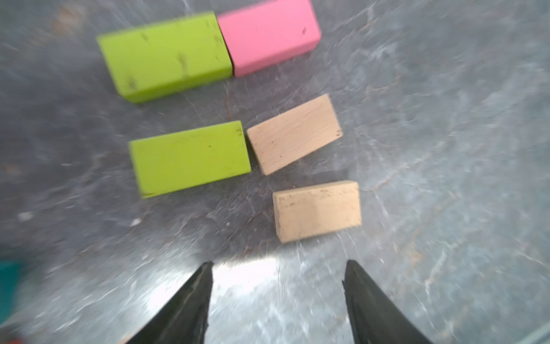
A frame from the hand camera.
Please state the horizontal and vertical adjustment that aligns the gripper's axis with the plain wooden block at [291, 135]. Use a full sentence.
The alignment correction needed for the plain wooden block at [291, 135] in the gripper frame is 0.9 cm to the right and 4.9 cm up.
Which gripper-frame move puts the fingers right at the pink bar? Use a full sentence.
The arm brings its fingertips to the pink bar by translating the gripper 0.4 cm to the left, 10.4 cm up and 7.7 cm forward.
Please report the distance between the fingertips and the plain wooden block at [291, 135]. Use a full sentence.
The separation between the fingertips and the plain wooden block at [291, 135] measures 7.5 cm.
